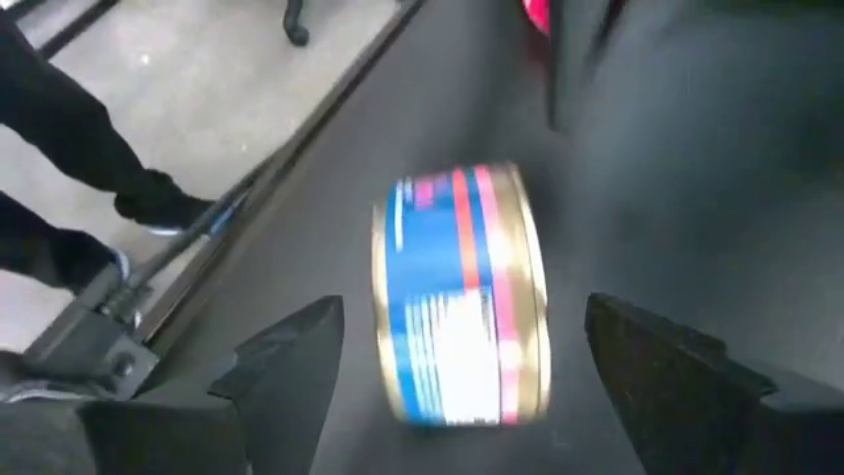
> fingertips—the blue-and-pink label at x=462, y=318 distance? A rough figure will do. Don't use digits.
three millimetres
